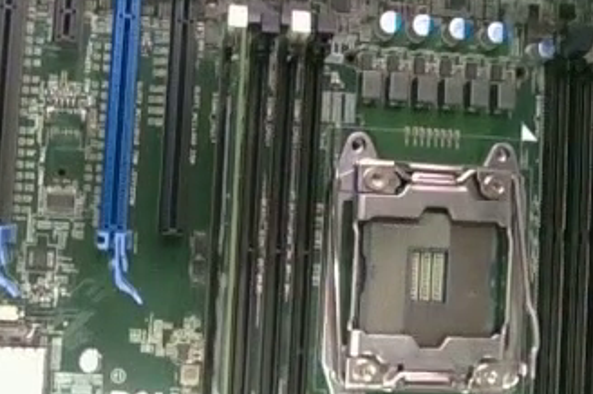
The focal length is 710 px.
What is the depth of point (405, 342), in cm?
25.8
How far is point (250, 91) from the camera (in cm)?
25.8
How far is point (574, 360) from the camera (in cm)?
26.5
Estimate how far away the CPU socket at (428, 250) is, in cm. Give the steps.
Actual span ≈ 8.3 cm
Edge pixels: (425, 393), (430, 165)
Apparent span = sqrt((430 - 425)^2 + (393 - 165)^2) = 228 px
Distance = focal length * actual span / apparent span = 710 * 8.3 / 228 = 25.8 cm
